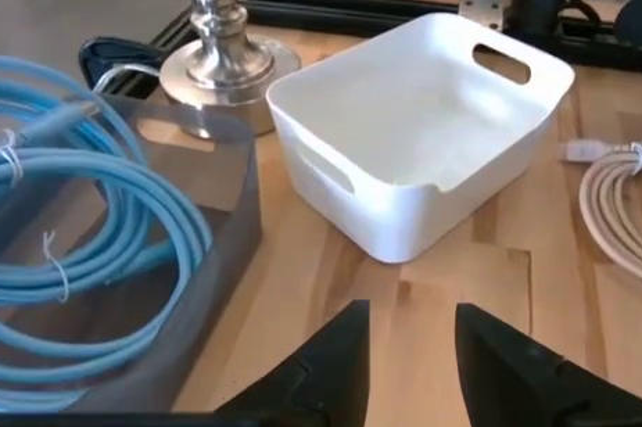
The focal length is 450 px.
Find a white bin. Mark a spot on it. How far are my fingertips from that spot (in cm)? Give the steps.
Where the fingertips would meet: at (414, 321), depth ≈ 11.0 cm
White bin: at (411, 129), depth ≈ 39.2 cm
Forward = object depth − fingertip depth = 39.2 − 11.0 = 28.2 cm
Right of the fingertips ≈ 2.3 cm
Down from the fingertips ≈ -11.8 cm
Total distance = √(forward² + right² + down²) = √(28.2² + 2.3² + (-11.8)²) = 30.7 cm
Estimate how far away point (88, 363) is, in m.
0.200
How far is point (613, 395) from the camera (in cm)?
6.3
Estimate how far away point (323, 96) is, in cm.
34.4
